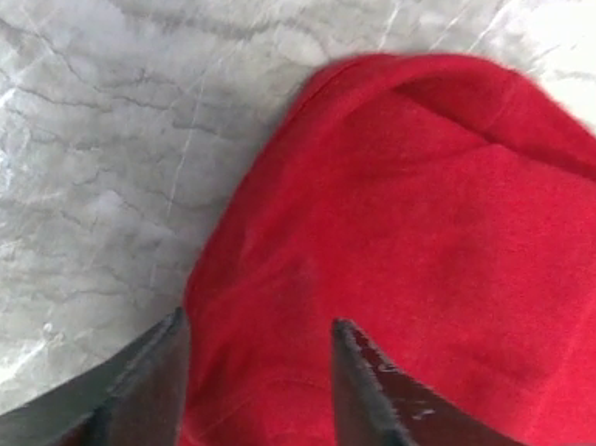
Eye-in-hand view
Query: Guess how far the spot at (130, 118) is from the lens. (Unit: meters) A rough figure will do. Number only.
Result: 0.15
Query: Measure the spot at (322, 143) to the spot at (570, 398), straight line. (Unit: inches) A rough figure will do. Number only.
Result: 6
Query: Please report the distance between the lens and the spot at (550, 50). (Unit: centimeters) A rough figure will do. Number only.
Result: 18
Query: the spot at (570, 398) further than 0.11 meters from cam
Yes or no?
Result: Yes.
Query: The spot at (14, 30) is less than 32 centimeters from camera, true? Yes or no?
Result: Yes.
